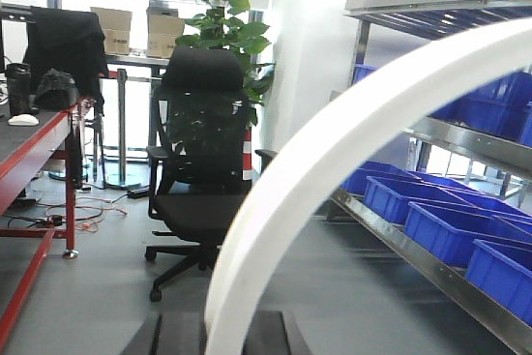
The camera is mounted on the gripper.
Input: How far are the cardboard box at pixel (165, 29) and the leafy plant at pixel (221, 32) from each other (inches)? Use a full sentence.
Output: Between the cardboard box at pixel (165, 29) and the leafy plant at pixel (221, 32), the distance is 15.1 in.
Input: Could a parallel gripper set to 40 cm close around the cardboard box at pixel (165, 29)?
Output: yes
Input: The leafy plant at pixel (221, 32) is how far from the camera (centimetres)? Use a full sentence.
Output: The leafy plant at pixel (221, 32) is at a depth of 333.8 cm.
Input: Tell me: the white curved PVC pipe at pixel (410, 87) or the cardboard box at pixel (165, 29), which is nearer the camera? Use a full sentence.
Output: The white curved PVC pipe at pixel (410, 87) and the cardboard box at pixel (165, 29) differ in depth, and the closer of them is the white curved PVC pipe.
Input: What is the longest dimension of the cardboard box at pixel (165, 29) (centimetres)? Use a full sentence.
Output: Judging from the image, the cardboard box at pixel (165, 29) is about 26.8 cm long.
